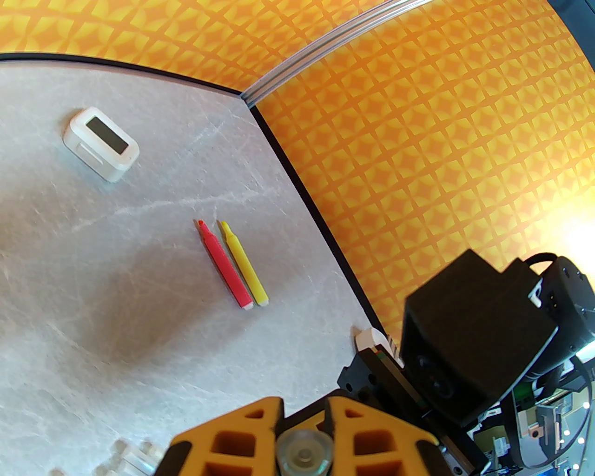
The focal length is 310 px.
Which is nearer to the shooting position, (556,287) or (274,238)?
(556,287)

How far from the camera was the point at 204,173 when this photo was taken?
1.405 ft

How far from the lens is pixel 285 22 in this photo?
1.644ft

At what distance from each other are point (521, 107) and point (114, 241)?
0.822m

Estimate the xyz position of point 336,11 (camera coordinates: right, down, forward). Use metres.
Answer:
(0.088, -0.527, 0.526)

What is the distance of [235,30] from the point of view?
0.456 meters

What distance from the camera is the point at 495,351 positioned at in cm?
6.7

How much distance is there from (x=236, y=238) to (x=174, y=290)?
125mm

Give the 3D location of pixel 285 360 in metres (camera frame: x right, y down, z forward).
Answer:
(-0.014, 0.145, 0.397)

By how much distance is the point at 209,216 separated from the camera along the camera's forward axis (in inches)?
15.73

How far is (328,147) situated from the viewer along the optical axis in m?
0.722

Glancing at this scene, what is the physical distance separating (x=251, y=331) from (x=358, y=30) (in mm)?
688

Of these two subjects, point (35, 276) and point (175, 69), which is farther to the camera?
point (175, 69)

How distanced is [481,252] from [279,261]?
50.0 centimetres

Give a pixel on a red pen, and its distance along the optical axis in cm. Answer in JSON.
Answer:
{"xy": [223, 264], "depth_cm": 36.6}

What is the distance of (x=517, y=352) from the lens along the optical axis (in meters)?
0.064

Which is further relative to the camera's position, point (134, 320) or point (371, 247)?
point (371, 247)

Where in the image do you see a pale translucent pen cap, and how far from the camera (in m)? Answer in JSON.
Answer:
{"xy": [304, 452], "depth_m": 0.063}

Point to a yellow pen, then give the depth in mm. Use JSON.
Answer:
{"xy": [244, 262], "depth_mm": 393}

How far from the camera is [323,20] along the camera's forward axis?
54.4cm
